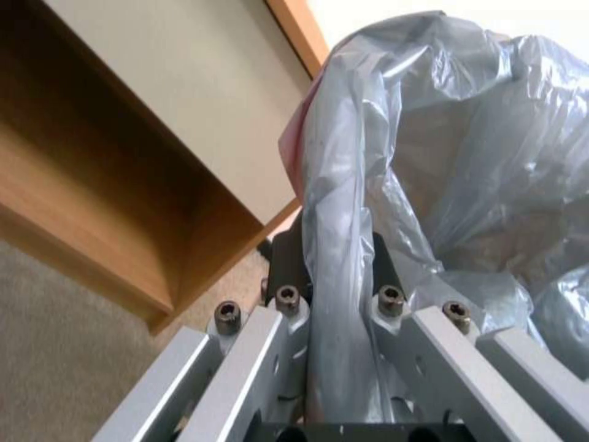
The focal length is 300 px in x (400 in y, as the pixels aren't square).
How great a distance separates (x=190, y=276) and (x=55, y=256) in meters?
0.188

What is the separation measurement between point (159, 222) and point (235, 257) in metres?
0.197

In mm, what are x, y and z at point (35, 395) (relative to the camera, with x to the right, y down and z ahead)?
(-319, 161, 366)

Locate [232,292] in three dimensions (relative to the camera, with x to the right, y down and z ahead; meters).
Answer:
(-0.155, 0.133, 0.748)

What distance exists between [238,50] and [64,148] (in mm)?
339

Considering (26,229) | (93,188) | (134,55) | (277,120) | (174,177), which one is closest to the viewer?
(134,55)

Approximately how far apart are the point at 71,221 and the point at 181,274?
0.179 m

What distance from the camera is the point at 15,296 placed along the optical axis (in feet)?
1.268

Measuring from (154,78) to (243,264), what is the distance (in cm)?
57.6

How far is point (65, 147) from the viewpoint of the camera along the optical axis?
453mm

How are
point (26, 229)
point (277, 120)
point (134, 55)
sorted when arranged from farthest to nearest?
point (26, 229) > point (277, 120) > point (134, 55)

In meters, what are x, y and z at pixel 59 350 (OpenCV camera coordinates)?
(-0.319, 0.132, 0.403)

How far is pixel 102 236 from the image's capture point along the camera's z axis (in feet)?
1.460

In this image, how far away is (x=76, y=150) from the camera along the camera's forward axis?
1.534 feet

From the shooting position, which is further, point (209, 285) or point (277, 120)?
point (209, 285)

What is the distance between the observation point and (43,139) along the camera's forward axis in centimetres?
42.8

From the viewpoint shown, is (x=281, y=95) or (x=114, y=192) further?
(x=114, y=192)

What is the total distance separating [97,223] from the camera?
17.62 inches

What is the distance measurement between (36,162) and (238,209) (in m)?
0.280

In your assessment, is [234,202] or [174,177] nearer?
[234,202]

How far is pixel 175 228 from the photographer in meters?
0.578

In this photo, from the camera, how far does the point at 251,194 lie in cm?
38.7

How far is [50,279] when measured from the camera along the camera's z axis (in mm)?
426
